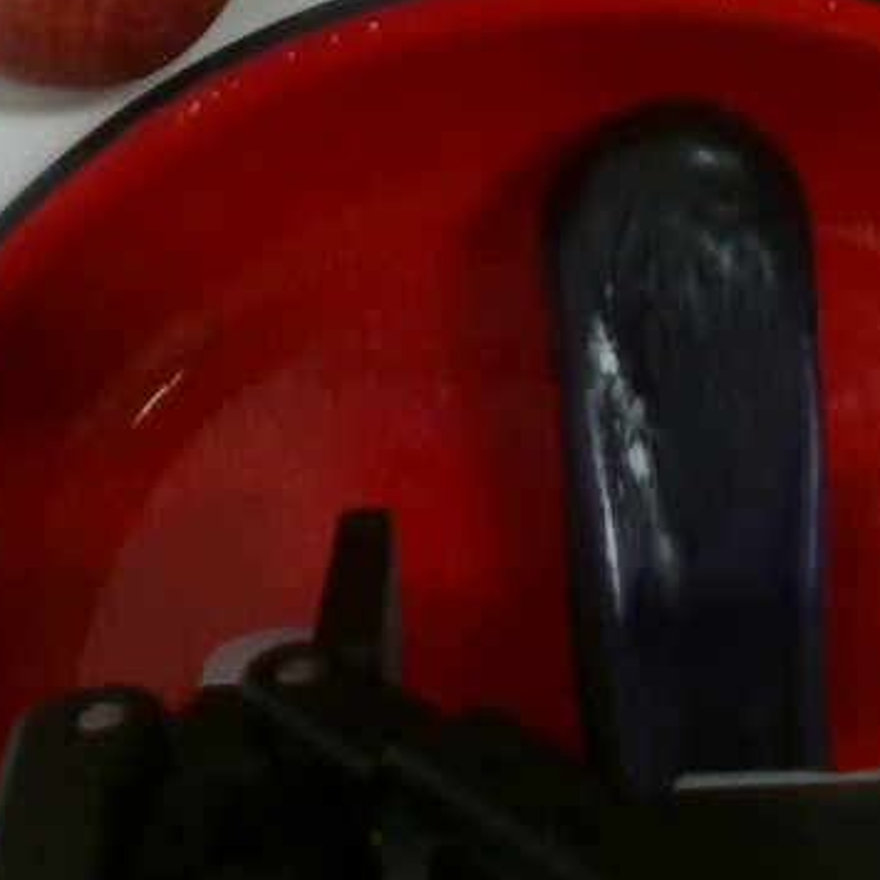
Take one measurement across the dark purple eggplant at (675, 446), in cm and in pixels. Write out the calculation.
Real span ≈ 3.4 cm
Edges: (566, 454), (821, 436)
Span in pixels = √((821 − 566)² + (454 − 436)²) = 256 px
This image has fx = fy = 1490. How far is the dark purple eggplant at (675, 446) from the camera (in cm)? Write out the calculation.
Depth = focal length × real span ÷ span in pixels = 1490 × 3.4 ÷ 256 = 19.8 cm
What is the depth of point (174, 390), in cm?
23.1
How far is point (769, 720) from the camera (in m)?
0.20
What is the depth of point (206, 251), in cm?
22.1
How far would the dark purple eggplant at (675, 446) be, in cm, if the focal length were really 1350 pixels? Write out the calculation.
Depth = focal length × real span ÷ span in pixels = 1350 × 3.4 ÷ 256 = 17.9 cm
